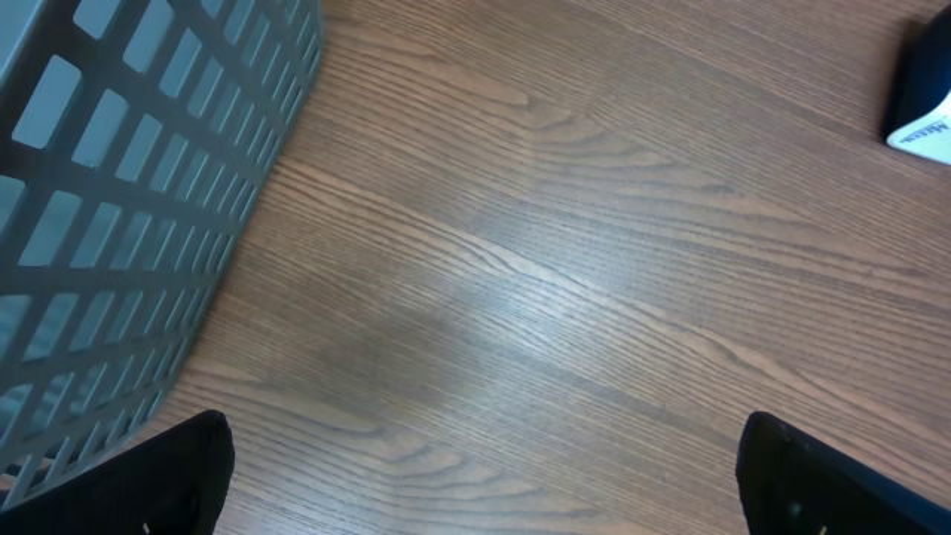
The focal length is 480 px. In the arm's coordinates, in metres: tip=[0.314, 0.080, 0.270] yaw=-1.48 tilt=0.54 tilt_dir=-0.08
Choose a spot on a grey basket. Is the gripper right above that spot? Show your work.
Grey basket: at (156, 86)
Going straight down, the gripper lands at: (439, 340)
Error right in the image ≈ -0.111 m
Error up in the image ≈ 0.106 m
Image right, in the arm's axes = (cos(yaw), sin(yaw)) = (cos(-1.48), sin(-1.48)) = (0.091, -0.996)
Image up, in the arm's axes = (-sin(yaw), cos(yaw)) = (0.996, 0.091)
Move = error right × image right + error up × image up = -0.111 × (0.091, -0.996) + 0.106 × (0.996, 0.091) = (0.095, 0.120) m
New position = tip + move = (0.314, 0.080) + (0.095, 0.120) = (0.409, 0.200) m
Distance to move = √(0.095² + 0.120²) = 0.153 m
Lined up (within 0.02 m)? 0.153 ≥ 0.02, so no
